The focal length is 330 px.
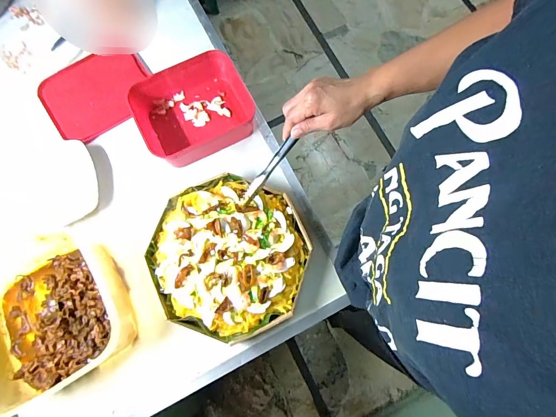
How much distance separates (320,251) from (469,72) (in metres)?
0.39

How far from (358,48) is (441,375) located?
5.084ft

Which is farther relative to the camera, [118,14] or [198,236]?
[118,14]

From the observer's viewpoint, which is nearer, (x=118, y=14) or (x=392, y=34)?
(x=118, y=14)

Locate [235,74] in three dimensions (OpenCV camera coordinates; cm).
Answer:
(-8.3, -26.0, 63.4)

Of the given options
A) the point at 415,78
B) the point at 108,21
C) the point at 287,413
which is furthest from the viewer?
the point at 287,413

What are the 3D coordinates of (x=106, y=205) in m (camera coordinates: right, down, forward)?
(-0.314, -0.005, 0.605)

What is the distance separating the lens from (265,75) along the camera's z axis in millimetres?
1497

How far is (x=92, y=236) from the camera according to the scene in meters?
0.57

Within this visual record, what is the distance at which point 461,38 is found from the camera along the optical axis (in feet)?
1.18

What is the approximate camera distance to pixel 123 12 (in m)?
0.71

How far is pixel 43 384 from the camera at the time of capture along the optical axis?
0.50m

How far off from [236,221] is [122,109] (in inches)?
12.81

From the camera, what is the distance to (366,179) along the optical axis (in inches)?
52.62

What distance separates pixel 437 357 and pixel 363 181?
3.919 feet

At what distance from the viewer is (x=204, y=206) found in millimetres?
533

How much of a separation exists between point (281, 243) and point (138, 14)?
1.988 ft

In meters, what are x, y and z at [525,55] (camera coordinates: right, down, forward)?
(0.151, -0.093, 0.195)

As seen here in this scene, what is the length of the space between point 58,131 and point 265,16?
125.3cm

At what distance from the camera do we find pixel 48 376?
0.50m

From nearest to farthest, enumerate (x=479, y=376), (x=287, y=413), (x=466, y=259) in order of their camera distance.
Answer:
(x=479, y=376), (x=466, y=259), (x=287, y=413)

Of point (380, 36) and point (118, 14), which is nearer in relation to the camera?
point (118, 14)

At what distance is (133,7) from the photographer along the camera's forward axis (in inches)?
28.17
